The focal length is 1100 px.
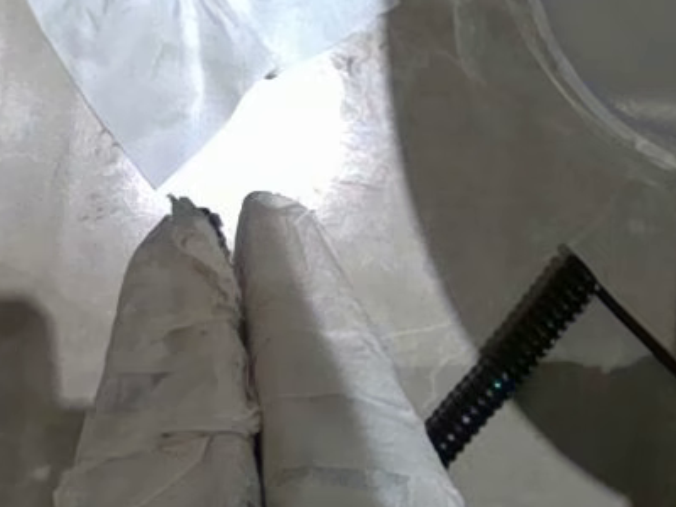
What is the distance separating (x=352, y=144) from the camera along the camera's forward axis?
614 millimetres

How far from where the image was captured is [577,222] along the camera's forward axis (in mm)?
643

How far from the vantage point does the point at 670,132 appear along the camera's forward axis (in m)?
0.626

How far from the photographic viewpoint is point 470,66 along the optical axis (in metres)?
0.627

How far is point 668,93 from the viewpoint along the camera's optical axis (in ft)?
1.938

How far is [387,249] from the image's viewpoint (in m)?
0.621

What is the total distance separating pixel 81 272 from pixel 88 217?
0.031 meters

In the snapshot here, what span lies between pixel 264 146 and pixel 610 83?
0.185 m

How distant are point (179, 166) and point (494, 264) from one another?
0.599ft

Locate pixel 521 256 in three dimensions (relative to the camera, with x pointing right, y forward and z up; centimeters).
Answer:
(9.6, 63.7, -0.3)

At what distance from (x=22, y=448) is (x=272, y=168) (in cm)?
20.5

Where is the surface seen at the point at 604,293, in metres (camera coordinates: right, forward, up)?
(0.142, 0.647, -0.023)

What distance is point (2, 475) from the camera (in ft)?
1.881

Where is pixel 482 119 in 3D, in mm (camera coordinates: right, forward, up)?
(74, 630, 72)

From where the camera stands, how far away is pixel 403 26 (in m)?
0.618

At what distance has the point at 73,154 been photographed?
58.1cm
